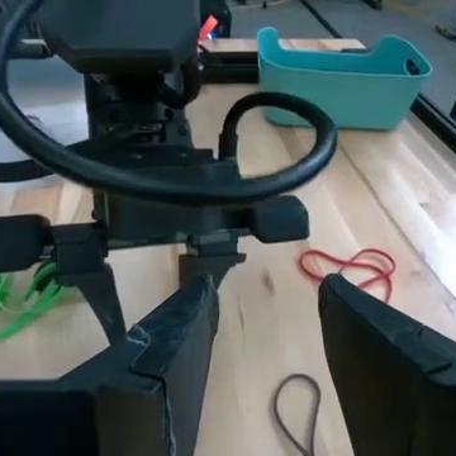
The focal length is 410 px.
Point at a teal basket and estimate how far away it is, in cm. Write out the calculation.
Location: (340, 77)
Endpoints: (258, 74), (422, 86)
Apparent size = sqrt((422 - 258)^2 + (86 - 74)^2) = 164 px
Real size ≈ 18.9 cm
Distance from the camera = focal length * real size / apparent size = 410 * 18.9 / 164 = 47.2 cm
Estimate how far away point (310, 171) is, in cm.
14.9
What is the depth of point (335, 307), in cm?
9.2
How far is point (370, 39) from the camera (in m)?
3.156
